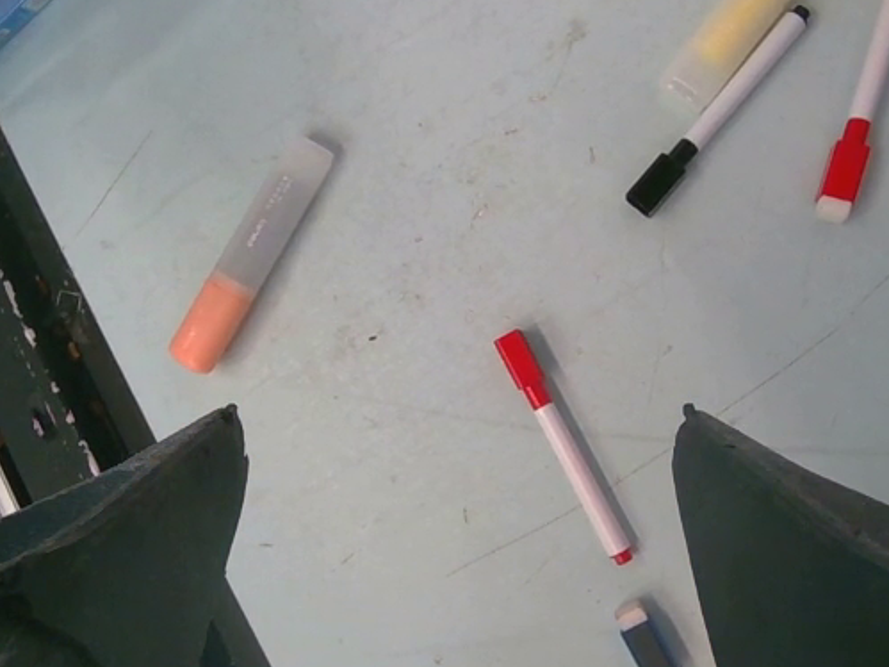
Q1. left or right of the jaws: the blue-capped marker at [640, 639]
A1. Going by the photo, right.

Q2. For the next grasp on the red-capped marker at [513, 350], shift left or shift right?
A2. For the red-capped marker at [513, 350], it's right.

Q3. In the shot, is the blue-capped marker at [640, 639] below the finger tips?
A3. Yes.

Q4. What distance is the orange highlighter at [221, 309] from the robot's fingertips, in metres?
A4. About 0.227 metres.

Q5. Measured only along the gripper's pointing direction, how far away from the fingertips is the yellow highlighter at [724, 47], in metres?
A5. The yellow highlighter at [724, 47]: 0.206 metres.

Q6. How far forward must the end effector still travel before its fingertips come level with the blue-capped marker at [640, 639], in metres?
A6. It's 0.016 metres.

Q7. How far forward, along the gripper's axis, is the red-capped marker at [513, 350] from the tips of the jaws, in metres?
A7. Approx. 0.116 metres.

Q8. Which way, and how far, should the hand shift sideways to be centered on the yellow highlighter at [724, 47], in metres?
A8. From here, 0.107 metres right.

